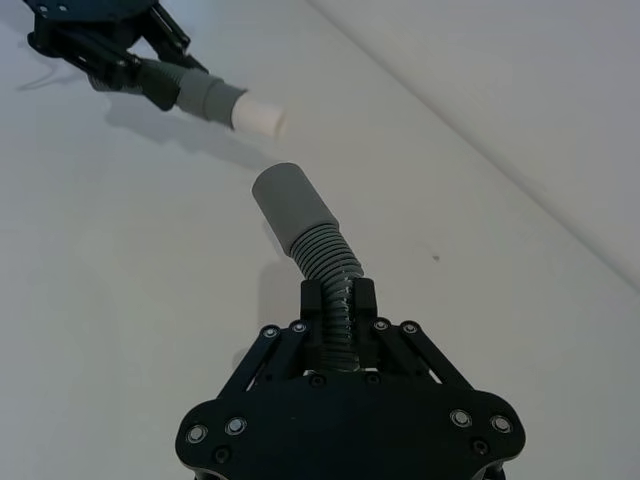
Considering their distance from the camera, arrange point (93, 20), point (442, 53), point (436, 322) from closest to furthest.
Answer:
point (93, 20)
point (436, 322)
point (442, 53)

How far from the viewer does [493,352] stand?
12.07 inches

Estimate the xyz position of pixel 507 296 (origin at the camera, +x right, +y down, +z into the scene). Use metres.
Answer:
(0.161, 0.049, 0.339)

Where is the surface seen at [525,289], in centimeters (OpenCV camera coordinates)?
(18.1, 4.4, 34.7)

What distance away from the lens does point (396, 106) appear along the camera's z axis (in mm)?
456

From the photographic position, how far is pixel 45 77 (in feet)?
1.219

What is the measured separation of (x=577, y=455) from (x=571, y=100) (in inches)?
12.16

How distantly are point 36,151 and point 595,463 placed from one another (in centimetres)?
49.2

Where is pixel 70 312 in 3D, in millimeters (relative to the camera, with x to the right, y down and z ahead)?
(-165, 48, 256)

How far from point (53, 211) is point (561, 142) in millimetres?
467

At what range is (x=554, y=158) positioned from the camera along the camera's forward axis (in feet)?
1.348

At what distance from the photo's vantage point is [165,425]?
0.227 metres

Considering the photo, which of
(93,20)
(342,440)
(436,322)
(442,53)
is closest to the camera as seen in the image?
(342,440)

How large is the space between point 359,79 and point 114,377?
1.317 ft

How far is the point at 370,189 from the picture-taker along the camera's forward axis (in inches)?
14.77

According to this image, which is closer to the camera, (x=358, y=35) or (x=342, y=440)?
(x=342, y=440)

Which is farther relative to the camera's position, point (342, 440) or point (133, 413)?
point (133, 413)

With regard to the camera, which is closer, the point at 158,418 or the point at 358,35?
the point at 158,418

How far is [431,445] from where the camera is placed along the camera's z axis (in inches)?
3.85

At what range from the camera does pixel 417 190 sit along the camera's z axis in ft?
1.269

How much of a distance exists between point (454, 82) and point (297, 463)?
0.472 meters

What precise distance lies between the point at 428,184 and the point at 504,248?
95mm

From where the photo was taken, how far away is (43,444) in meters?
0.214
